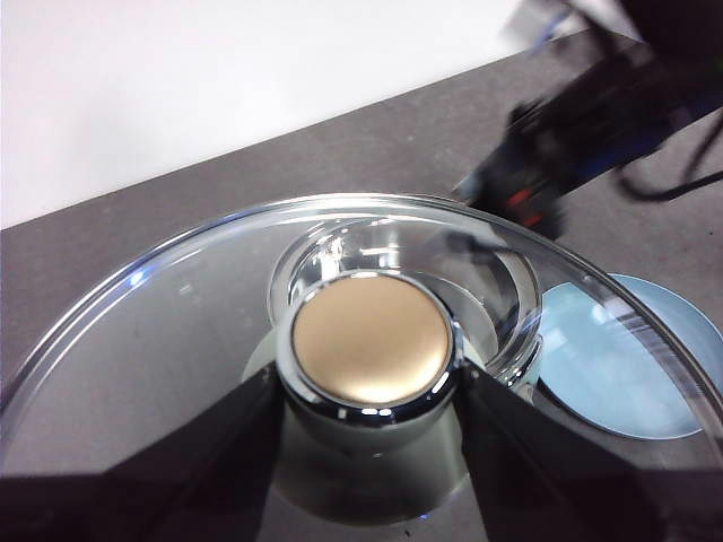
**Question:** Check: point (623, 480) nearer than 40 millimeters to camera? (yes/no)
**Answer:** No

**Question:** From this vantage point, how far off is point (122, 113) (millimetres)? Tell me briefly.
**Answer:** Point (122, 113) sits about 708 millimeters away.

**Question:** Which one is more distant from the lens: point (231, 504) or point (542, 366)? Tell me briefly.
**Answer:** That's point (542, 366).

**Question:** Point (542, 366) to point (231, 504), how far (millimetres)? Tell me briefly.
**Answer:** About 484 millimeters apart.

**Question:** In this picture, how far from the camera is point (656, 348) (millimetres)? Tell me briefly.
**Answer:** 181 millimeters.

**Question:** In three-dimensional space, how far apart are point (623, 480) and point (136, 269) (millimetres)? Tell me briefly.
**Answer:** 178 millimeters

